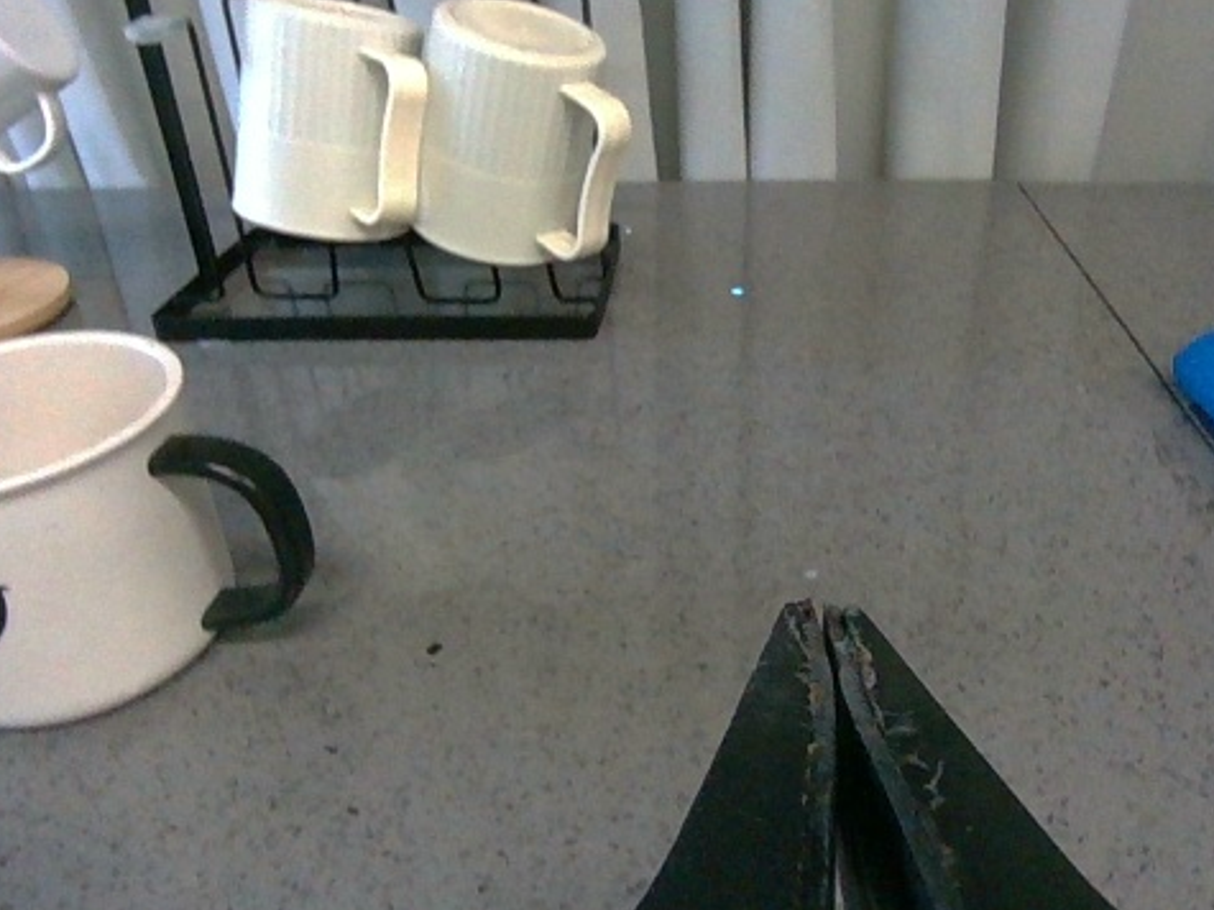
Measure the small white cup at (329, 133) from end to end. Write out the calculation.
Real span ≈ 10.4 cm
Edges: (322, 238), (339, 1)
Span in the image = √((339 - 322)² + (238 - 1)²) = 238 px
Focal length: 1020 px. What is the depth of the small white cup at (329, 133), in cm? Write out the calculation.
Distance = focal length · real span / span in the image = 1020 · 10.4 / 238 = 44.6 cm
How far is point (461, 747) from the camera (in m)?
0.287
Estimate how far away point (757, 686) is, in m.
0.084
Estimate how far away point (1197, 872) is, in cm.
25.0
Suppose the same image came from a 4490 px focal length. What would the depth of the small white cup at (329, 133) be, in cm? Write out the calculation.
Distance = focal length · real span / span in the image = 4490 · 10.4 / 238 = 196.2 cm
